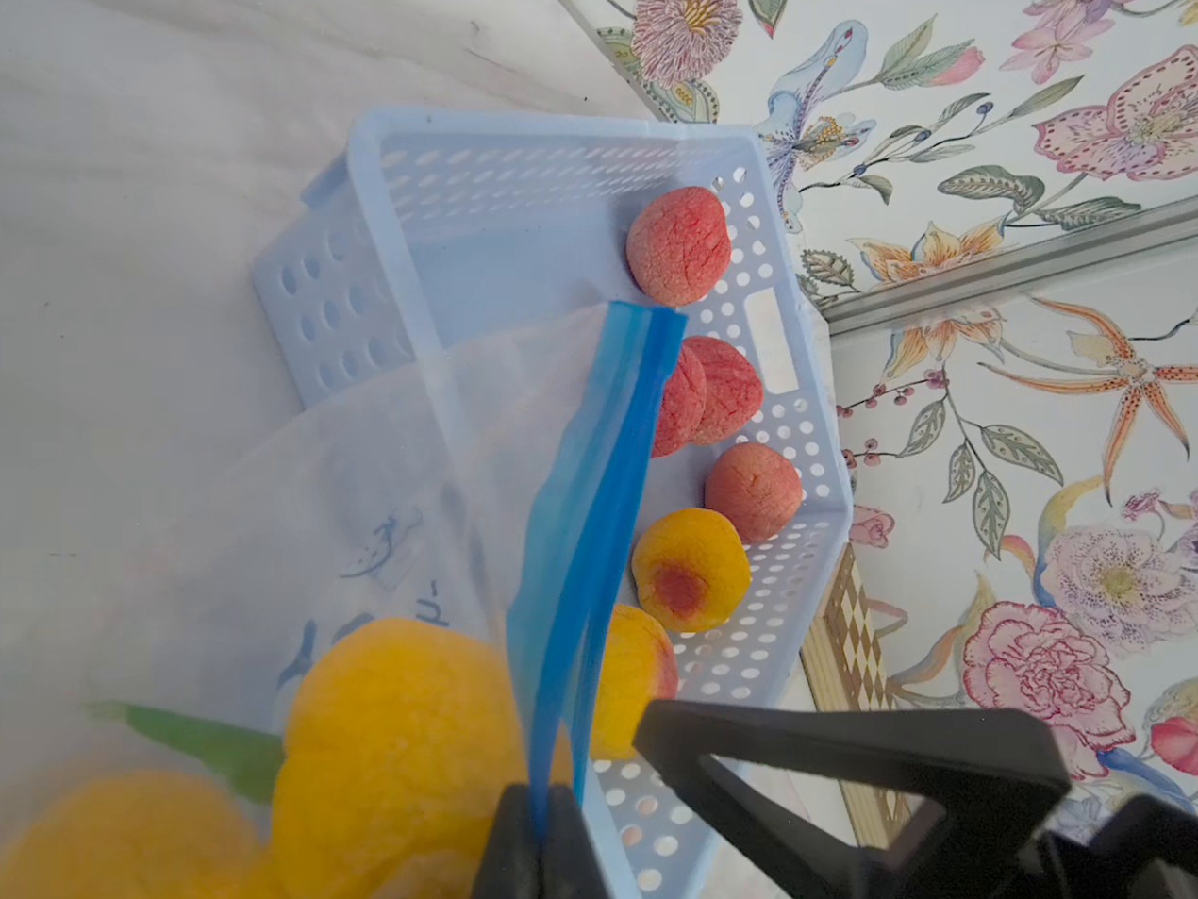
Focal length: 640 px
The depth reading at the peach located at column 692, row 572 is 12.9 inches.
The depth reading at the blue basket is 11.2 inches.
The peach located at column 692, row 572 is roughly 2.3 inches across.
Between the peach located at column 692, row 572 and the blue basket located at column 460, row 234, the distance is 7.6 inches.
